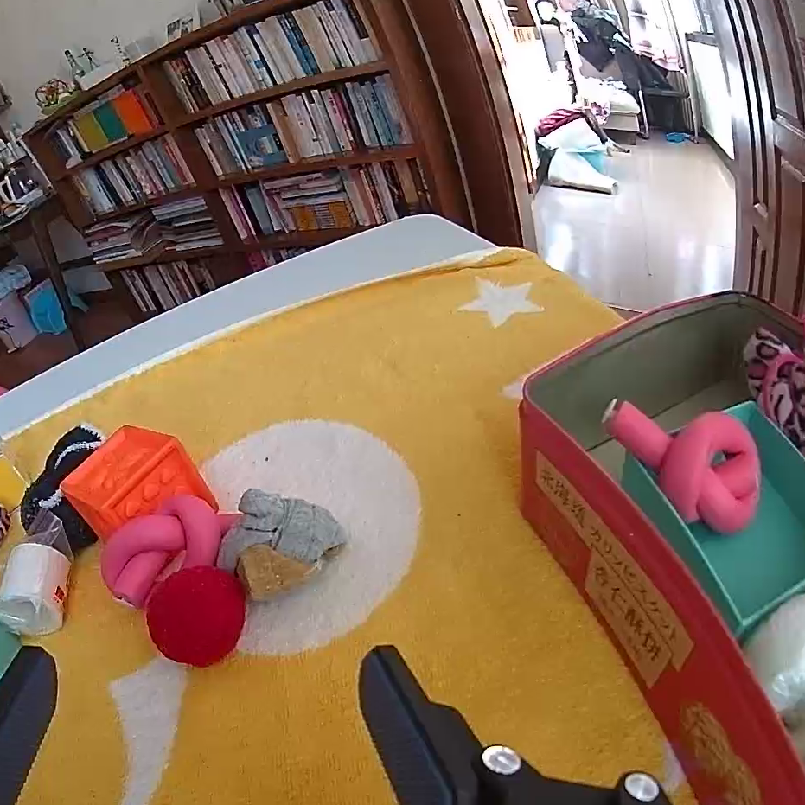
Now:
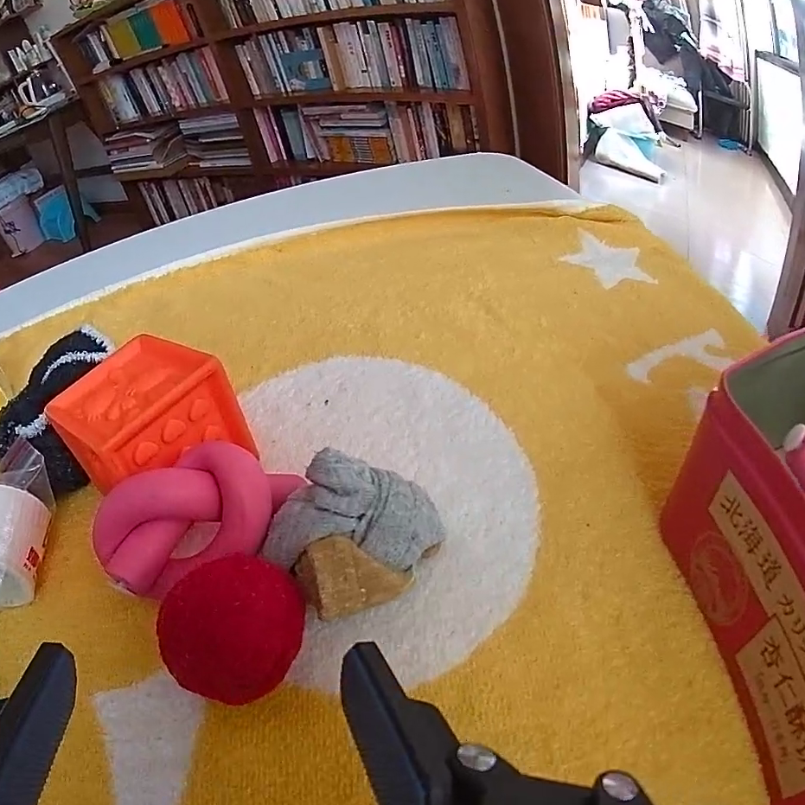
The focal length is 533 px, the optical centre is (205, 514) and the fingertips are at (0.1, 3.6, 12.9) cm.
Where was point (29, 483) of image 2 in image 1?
[53, 541]
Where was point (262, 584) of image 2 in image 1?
[210, 580]
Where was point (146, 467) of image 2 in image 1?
[133, 518]
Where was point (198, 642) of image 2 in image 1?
[174, 629]
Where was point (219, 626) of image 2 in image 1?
[187, 616]
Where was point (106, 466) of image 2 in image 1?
[106, 520]
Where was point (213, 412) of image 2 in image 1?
[178, 476]
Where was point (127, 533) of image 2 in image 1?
[124, 564]
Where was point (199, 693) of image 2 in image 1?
[178, 662]
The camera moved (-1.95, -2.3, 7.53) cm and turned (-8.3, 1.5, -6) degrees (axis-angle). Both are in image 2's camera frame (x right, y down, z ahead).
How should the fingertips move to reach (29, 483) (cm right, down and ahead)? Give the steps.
In image 1: (53, 541)
Lens distortion: small
Corrected for the turn = (53, 541) rotated by (8.3, -1.5, 6) degrees = (39, 447)
Disparity in y = 447 - 483 = -36 px
Pixels from centre = 447 - 514 = -67 px
Depth = (focal length × move down - pixels from centre × move ahead) / disparity = (533 × (-2.3) - (-67) × 7.53) / (-36) = (-1225.9 - (-504.51)) / (-36) = -721.39 / (-36) = 20.0 cm
Right of the camera ≈ -6.9 cm
Down from the camera ≈ -1.2 cm
Offset = (right, down, depth) - fingertips = (-6.9, -1.2, 20.0) - (0.1, 3.6, 12.9) = (-7.0, -4.8, 7.1) cm
If I closed now, would that point be between the fingertips? no
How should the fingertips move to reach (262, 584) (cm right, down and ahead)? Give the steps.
In image 1: (210, 580)
Lens distortion: small
Corrected for the turn = (210, 580) rotated by (8.3, -1.5, 6) degrees = (193, 502)
Disparity in y = 502 - 584 = -82 px
Pixels from centre = 502 - 514 = -12 px
Depth = (focal length × move down - pixels from centre × move ahead) / disparity = (533 × (-2.3) - (-12) × 7.53) / (-82) = (-1225.9 - (-90.36)) / (-82) = -1135.54 / (-82) = 13.8 cm
Right of the camera = (x - centre x) × depth / focal length = (262 - 205) × 13.8 / 533 = 1.5 cm
Down from the camera = (y - centre y) × depth / focal length = (584 - 514) × 13.8 / 533 = 1.8 cm
Offset = (right, down, depth) - fingertips = (1.5, 1.8, 13.8) - (0.1, 3.6, 12.9) = (1.4, -1.8, 0.9) cm
If I closed now, would that point be between the fingertips? maybe
